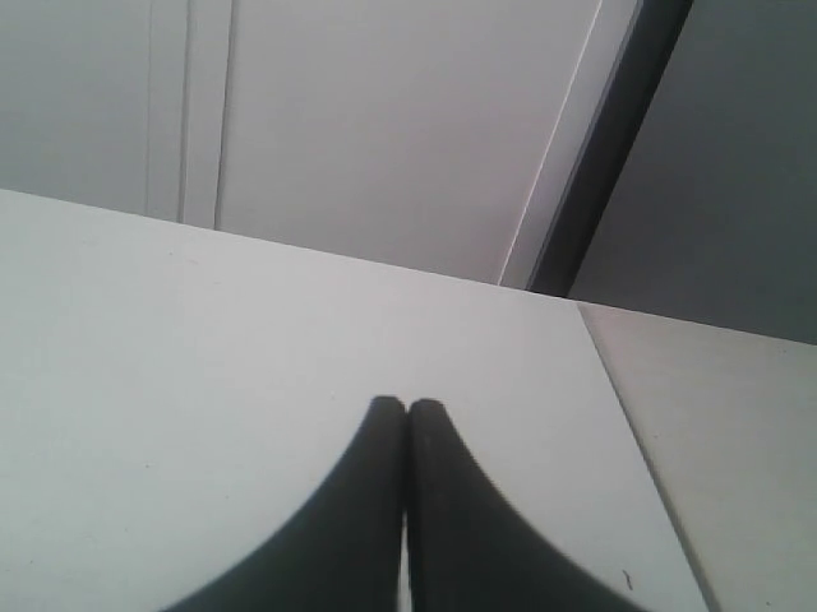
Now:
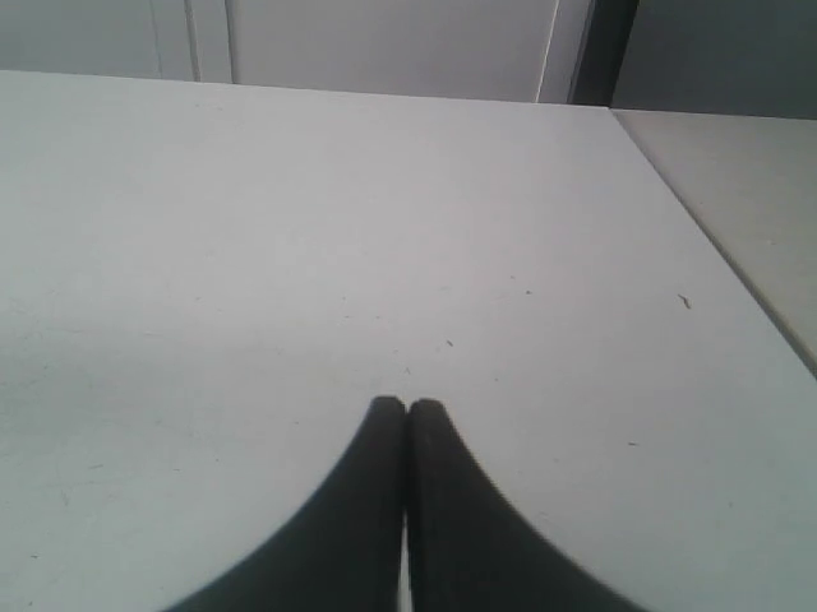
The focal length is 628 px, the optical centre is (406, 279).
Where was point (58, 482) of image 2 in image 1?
out of view
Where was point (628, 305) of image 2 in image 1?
hidden
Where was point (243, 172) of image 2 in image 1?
[205, 352]
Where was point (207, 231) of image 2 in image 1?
[155, 432]
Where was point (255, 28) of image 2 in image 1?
[249, 144]
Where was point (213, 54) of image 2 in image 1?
[204, 161]
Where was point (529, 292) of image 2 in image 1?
hidden
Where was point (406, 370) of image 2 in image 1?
out of view
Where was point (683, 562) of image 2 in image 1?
out of view
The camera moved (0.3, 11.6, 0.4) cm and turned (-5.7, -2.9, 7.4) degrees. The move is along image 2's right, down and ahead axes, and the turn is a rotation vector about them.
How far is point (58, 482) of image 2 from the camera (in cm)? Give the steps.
Same point in image 1: out of view, so can't triangulate
Estimated depth ≈ 28.1 cm
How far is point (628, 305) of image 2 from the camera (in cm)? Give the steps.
Same point in image 1: hidden, so can't triangulate
Estimated depth ≈ 41.2 cm
